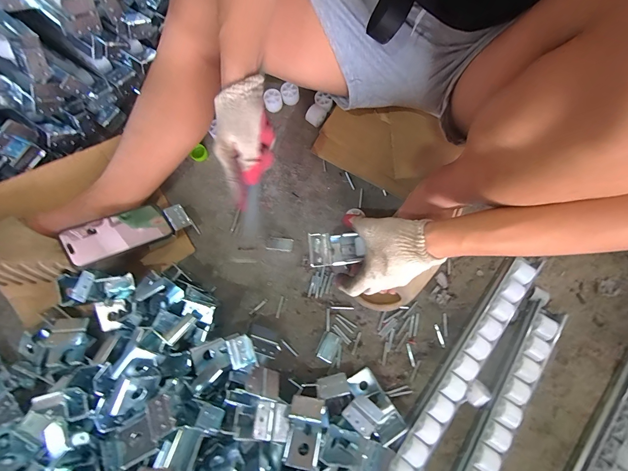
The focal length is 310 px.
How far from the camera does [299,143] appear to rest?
0.590 meters

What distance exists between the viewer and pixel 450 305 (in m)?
0.523

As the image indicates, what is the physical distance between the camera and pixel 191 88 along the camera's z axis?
1.632 ft

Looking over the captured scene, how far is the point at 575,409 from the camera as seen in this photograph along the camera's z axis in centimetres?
48.7

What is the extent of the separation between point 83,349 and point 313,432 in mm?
394

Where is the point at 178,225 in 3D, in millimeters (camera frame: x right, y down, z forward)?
(-235, -17, 531)

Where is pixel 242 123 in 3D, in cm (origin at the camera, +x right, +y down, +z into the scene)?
(-8.8, -13.6, 37.2)

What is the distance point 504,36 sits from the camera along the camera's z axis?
296mm

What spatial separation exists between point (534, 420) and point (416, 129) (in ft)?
1.715

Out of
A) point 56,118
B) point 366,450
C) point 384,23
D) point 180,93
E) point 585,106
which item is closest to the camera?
point 585,106

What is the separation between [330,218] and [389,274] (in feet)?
0.649

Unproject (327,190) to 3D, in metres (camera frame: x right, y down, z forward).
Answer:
(0.026, -0.084, 0.575)

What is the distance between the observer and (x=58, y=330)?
482 millimetres

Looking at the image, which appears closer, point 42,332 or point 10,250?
point 10,250

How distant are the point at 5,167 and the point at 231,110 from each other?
17.45 inches

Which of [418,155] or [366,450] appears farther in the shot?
[418,155]

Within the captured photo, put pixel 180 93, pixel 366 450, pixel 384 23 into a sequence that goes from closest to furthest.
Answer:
pixel 384 23, pixel 366 450, pixel 180 93

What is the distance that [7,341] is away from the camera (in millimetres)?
537

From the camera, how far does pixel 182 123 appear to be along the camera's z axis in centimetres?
51.5

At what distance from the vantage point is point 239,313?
0.528 meters

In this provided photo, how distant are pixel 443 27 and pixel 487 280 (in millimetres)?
399

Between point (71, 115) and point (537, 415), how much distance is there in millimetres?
923

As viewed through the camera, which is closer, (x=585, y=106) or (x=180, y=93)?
(x=585, y=106)
